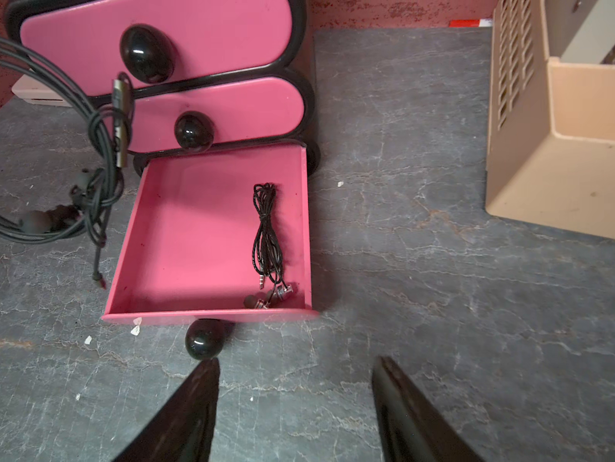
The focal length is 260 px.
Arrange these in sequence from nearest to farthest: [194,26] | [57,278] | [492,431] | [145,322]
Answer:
[194,26]
[492,431]
[145,322]
[57,278]

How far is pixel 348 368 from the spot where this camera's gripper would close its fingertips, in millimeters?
124

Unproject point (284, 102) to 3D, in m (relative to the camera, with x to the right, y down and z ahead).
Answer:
(-0.019, -0.094, 0.202)

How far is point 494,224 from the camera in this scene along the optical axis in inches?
9.54

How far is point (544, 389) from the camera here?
187 millimetres

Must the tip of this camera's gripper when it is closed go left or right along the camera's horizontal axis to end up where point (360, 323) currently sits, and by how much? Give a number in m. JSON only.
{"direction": "right", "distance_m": 0.048}

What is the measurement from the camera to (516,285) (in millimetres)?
218

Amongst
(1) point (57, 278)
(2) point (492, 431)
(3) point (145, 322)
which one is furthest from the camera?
(1) point (57, 278)

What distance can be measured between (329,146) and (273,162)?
0.233 feet

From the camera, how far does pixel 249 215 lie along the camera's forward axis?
0.261 meters

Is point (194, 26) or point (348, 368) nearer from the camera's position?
point (194, 26)

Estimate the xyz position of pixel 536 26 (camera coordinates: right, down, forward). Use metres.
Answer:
(0.190, -0.158, 0.225)

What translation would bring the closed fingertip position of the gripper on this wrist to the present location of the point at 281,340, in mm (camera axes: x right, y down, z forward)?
(-16, 36, 122)

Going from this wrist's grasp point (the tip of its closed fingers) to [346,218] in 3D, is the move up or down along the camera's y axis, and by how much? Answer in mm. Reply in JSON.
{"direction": "up", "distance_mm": 61}

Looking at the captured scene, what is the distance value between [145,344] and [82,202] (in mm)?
154

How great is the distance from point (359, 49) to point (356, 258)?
1.012 feet

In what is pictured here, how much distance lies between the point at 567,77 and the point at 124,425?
0.407m

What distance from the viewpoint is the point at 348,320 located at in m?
0.219

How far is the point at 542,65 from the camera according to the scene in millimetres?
193

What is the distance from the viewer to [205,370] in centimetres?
8.3

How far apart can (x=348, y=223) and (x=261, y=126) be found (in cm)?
11.7

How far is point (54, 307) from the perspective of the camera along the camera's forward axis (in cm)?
25.4

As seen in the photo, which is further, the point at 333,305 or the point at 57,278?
the point at 57,278

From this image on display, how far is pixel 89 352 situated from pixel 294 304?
19.8 centimetres

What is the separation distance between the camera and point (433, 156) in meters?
0.282

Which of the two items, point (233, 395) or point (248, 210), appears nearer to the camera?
point (233, 395)

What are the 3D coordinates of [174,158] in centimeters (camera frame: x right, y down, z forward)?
(-15.5, -7.9, 28.9)
